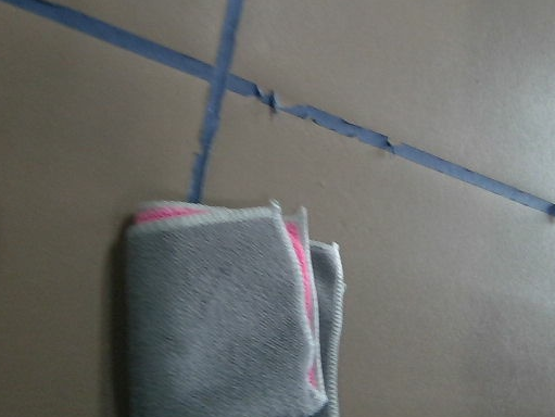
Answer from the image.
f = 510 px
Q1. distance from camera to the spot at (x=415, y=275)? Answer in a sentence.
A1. Measured from the camera, the spot at (x=415, y=275) is 360 mm away.

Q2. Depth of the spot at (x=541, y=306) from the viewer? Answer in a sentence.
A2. The depth of the spot at (x=541, y=306) is 420 mm.

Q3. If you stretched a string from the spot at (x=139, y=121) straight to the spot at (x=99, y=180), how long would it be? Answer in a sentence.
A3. The real-world distance between the spot at (x=139, y=121) and the spot at (x=99, y=180) is approximately 40 mm.

